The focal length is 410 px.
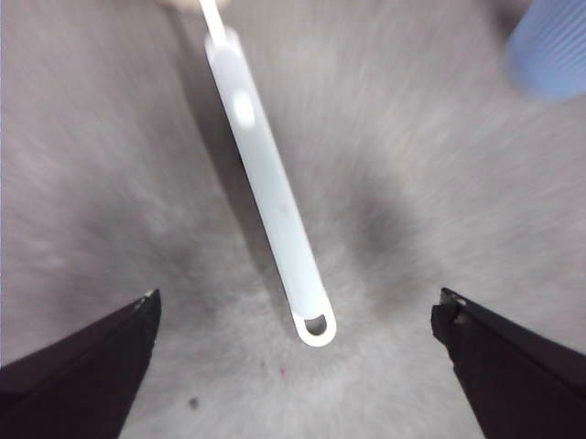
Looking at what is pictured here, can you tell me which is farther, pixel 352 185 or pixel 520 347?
pixel 352 185

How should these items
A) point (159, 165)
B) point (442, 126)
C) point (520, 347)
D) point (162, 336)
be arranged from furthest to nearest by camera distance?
point (442, 126) > point (159, 165) > point (162, 336) > point (520, 347)

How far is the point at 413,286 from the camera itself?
0.723ft

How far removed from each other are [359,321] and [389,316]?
0.016m

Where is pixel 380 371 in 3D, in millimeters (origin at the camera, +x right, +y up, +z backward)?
(40, -76, -209)

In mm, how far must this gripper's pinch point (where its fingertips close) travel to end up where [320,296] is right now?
82

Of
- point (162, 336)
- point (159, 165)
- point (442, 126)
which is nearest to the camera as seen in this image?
point (162, 336)

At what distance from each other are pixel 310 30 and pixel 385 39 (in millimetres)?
46

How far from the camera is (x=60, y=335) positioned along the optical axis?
7.80 inches

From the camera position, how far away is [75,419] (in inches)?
3.53

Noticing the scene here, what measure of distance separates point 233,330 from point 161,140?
0.356 feet

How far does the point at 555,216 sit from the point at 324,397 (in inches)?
6.47

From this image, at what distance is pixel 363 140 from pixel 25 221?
0.598 ft

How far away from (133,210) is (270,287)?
0.267 ft

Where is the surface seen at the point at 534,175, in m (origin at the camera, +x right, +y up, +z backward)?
(0.137, 0.026, -0.244)

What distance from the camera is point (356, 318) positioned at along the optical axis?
0.701 feet

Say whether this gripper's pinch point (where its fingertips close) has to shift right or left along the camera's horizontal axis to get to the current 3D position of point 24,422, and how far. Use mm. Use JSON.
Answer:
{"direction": "left", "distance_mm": 51}

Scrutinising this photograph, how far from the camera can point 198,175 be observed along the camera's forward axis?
224 millimetres

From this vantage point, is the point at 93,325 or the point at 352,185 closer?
the point at 93,325

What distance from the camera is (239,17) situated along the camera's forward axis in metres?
0.250

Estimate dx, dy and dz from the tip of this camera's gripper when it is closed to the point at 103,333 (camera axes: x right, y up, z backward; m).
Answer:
(-0.048, 0.002, 0.022)

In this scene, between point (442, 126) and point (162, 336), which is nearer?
point (162, 336)

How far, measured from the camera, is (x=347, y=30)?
0.255m

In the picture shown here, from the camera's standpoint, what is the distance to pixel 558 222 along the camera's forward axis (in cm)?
23.8

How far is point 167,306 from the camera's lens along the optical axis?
206mm

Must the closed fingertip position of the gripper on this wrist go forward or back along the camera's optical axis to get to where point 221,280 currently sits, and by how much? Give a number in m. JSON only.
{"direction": "forward", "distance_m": 0.088}

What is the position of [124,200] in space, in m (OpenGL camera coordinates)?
(-0.091, 0.010, -0.216)
